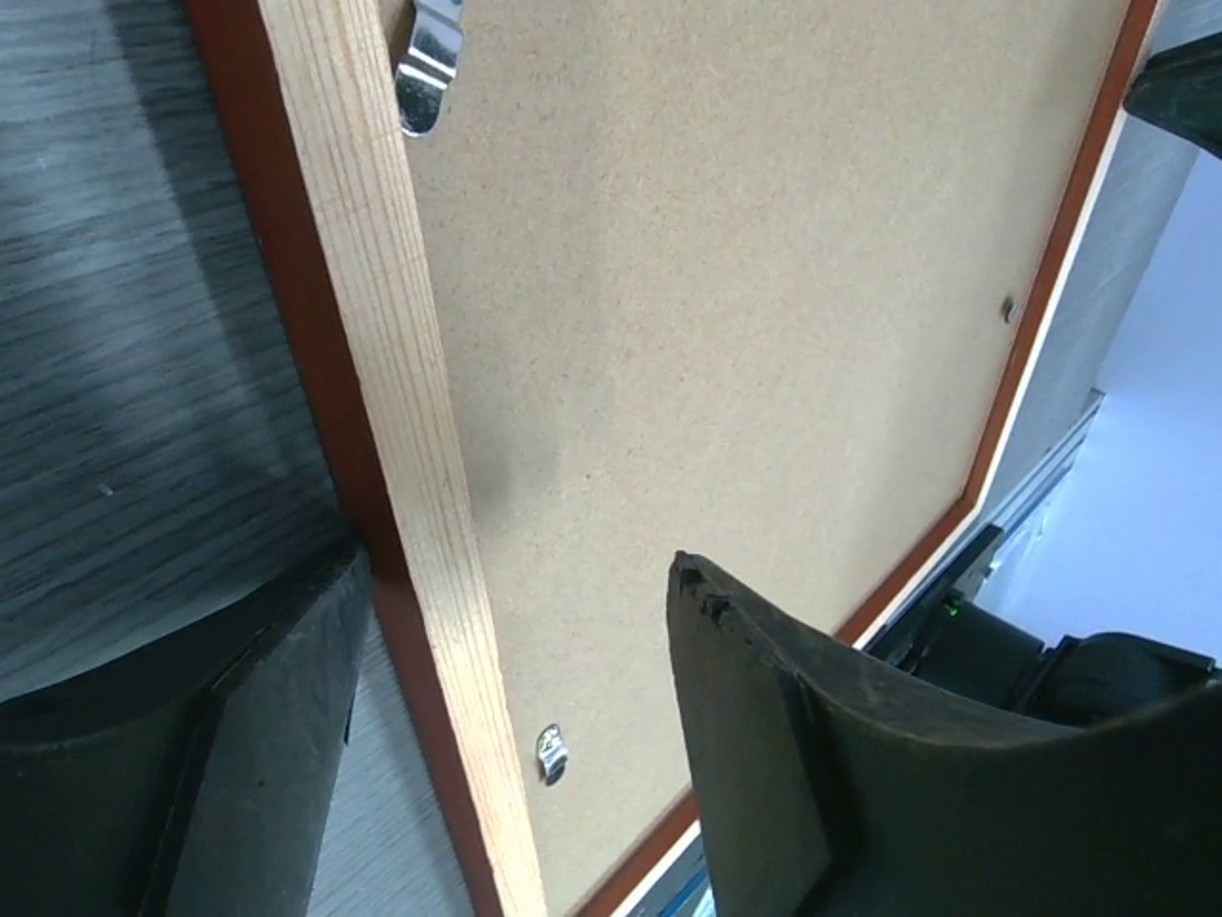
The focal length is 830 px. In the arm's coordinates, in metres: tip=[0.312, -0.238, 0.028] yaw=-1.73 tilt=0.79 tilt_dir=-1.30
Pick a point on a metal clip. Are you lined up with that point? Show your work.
Metal clip: at (428, 65)
Going straight down, the gripper lands at: (487, 549)
Gap right in the picture ~ -0.003 m
Gap up in the picture ~ 0.082 m
Picture right, in the arm's axes = (cos(yaw), sin(yaw)) = (cos(-1.73), sin(-1.73)) = (-0.159, -0.987)
Picture up, in the arm's axes = (-sin(yaw), cos(yaw)) = (0.987, -0.159)
Move = gap right * picture right + gap up * picture up = -0.003 * (-0.159, -0.987) + 0.082 * (0.987, -0.159) = (0.081, -0.010) m
Goal = tip + move = (0.312, -0.238) + (0.081, -0.010) = (0.393, -0.248) m
Distance to move = sqrt(0.081**2 + (-0.010)**2) = 0.082 m
Lined up (within 0.02 m)? 0.082 >= 0.02, so no
